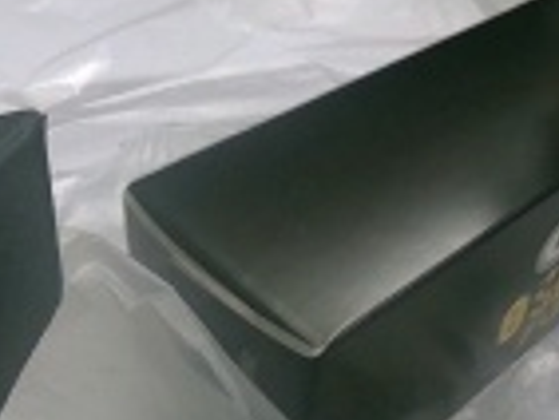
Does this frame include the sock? nope
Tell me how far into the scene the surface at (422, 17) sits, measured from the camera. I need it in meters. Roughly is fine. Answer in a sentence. The depth is 0.32 m.
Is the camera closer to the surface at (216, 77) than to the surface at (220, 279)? nope
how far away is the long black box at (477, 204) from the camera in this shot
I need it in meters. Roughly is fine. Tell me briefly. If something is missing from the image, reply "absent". Approximately 0.15 m.
